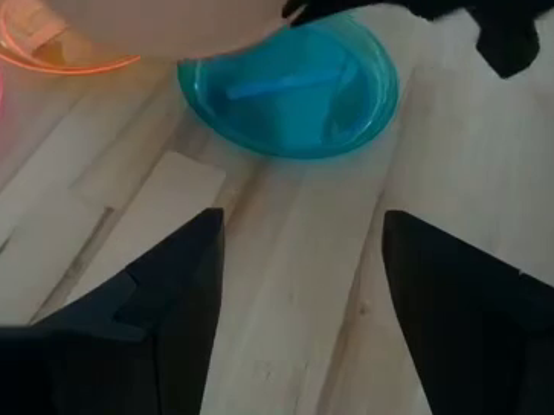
**Question:** Which side should I shove the orange plate @ <19, 25> from, right or left, so it slides out of the frame across the closer side edge?
(A) right (B) left
**Answer:** A

**Question:** Is the part of the orange plate @ <19, 25> lost if only the left half of the frame is kept?
(A) no (B) yes
**Answer:** A

